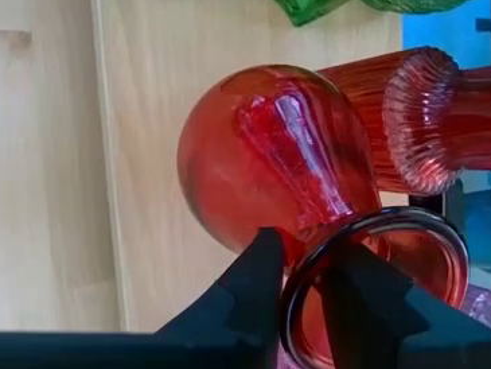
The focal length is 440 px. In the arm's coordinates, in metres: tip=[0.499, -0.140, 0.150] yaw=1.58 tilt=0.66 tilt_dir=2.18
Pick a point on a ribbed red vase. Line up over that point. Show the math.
Ribbed red vase: at (413, 117)
Where the gripper would land: (152, 211)
Gap right in the image ≈ 0.067 m
Gap up in the image ≈ 0.037 m
Image right, in the arm's axes = (cos(yaw), sin(yaw)) = (cos(1.58), sin(1.58)) = (-0.009, 1.000)
Image up, in the arm's axes = (-sin(yaw), cos(yaw)) = (-1.000, -0.009)
Move = gap right × image right + gap up × image up = 0.067 × (-0.009, 1.000) + 0.037 × (-1.000, -0.009) = (-0.038, 0.067) m
Target = tip + move = (0.499, -0.140) + (-0.038, 0.067) = (0.461, -0.073) m
Distance to move = √((-0.038)² + 0.067²) = 0.077 m
Lined up to begin with (within 0.02 m)? 0.077 ≥ 0.02, so no
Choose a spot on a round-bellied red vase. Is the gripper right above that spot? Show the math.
Round-bellied red vase: at (253, 158)
Where the gripper would land: (152, 211)
Gap right in the image ≈ -0.006 m, ignoring height (the point only appears right of the landing spot because of the viewpoint)
Gap up in the image ≈ 0.022 m
Image right, in the arm's axes = (cos(yaw), sin(yaw)) = (cos(1.58), sin(1.58)) = (-0.009, 1.000)
Image up, in the arm's axes = (-sin(yaw), cos(yaw)) = (-1.000, -0.009)
Move = gap right × image right + gap up × image up = -0.006 × (-0.009, 1.000) + 0.022 × (-1.000, -0.009) = (-0.022, -0.006) m
Target = tip + move = (0.499, -0.140) + (-0.022, -0.006) = (0.477, -0.146) m
Distance to move = √((-0.022)² + (-0.006)²) = 0.023 m
Lined up (within 0.02 m)? 0.023 ≥ 0.02, so no
